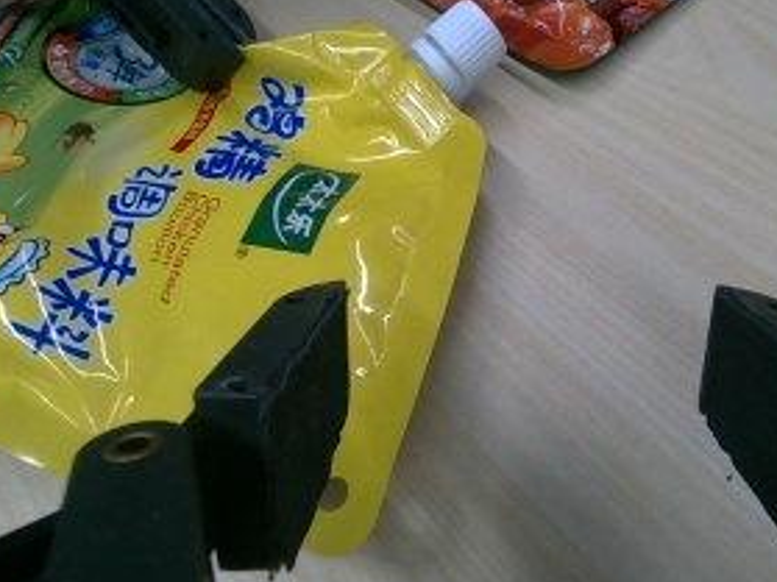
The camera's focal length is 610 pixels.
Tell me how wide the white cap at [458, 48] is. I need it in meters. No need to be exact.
0.02 m
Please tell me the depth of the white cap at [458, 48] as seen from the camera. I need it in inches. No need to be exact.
7 in
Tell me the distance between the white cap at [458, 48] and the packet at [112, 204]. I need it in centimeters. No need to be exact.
10 cm
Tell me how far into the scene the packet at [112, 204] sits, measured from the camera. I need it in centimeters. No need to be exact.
16 cm
